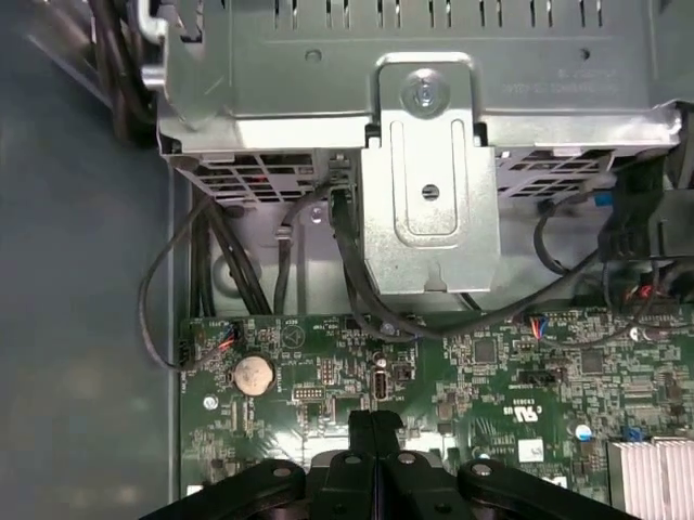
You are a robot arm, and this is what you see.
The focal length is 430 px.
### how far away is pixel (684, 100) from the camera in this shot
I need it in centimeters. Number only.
14.3

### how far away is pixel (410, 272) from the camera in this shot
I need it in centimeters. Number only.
15.0

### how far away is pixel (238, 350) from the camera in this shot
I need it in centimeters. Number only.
22.8

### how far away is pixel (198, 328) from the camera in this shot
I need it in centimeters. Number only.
22.9

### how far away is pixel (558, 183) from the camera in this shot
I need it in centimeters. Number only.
21.5

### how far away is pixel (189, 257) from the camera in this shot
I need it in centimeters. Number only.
24.5

